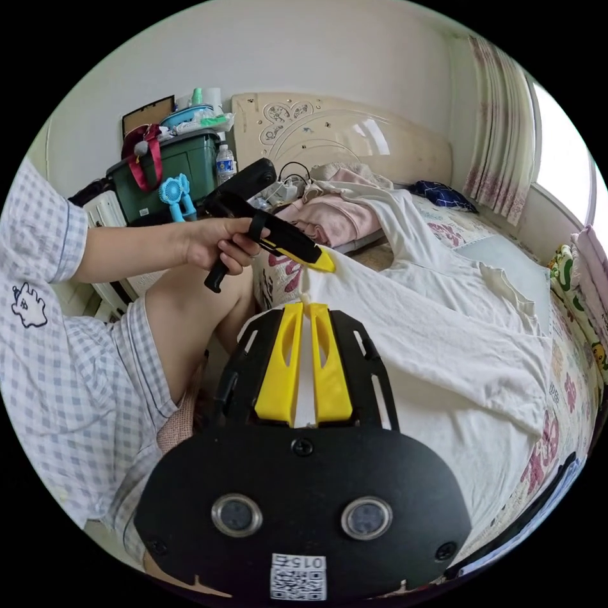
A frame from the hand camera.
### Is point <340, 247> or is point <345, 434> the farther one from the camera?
point <340, 247>

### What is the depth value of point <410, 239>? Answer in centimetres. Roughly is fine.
65

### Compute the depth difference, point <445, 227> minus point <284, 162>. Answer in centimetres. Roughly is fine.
-30

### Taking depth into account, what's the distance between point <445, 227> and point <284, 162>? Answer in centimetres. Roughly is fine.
139

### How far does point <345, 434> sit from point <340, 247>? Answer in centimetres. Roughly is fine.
70

